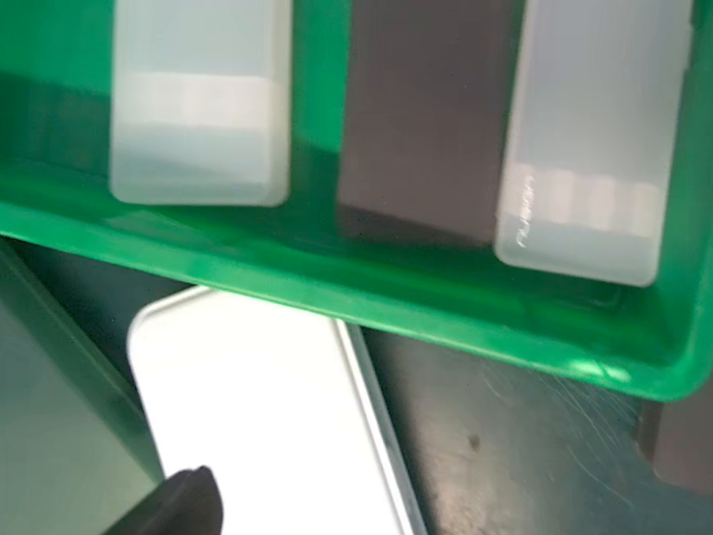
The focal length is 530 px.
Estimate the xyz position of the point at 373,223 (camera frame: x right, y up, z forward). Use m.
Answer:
(0.009, 0.018, 0.222)

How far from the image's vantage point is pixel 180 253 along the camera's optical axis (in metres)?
0.201

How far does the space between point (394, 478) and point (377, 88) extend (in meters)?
0.152

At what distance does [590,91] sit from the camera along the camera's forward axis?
198mm

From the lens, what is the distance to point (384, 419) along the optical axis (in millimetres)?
243

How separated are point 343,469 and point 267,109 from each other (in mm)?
143

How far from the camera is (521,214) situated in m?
0.209

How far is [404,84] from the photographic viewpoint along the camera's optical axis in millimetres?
215

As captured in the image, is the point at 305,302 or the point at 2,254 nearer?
the point at 305,302

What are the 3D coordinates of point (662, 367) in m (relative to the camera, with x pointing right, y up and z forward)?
(0.107, -0.033, 0.172)

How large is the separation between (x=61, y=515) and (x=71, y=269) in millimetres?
99

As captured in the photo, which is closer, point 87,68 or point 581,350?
point 581,350

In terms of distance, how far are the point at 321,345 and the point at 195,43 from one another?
130mm

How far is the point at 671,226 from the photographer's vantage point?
19.2 cm

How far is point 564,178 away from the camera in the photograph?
204 millimetres

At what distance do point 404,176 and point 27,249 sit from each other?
7.31 inches

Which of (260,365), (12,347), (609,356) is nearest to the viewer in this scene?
(609,356)

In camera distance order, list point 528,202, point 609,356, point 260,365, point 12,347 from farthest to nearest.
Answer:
point 12,347 > point 260,365 > point 528,202 > point 609,356

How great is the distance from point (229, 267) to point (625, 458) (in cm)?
19.1

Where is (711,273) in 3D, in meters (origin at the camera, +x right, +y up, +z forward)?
(0.125, -0.002, 0.168)

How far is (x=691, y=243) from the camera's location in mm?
177

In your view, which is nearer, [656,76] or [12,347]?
[656,76]

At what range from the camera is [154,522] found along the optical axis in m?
0.091
